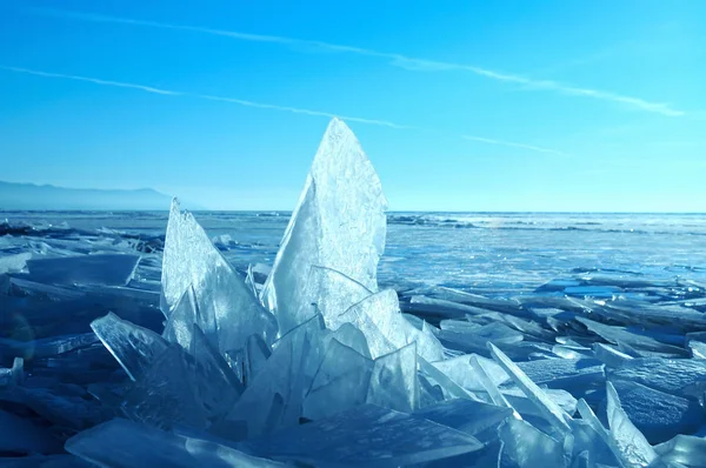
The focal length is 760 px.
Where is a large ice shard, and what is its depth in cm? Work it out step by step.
Location: (328, 227)
Opposite edges: (286, 331), (359, 145)
Apparent size = √((359 − 286)² + (331 − 145)²) = 200 px
Actual size ≈ 80.0 cm
Depth = focal length × actual size ÷ apparent size = 760 × 80.0 ÷ 200 = 304.0 cm
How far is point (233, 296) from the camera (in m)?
2.631
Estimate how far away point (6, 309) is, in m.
3.638
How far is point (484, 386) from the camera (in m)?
2.441
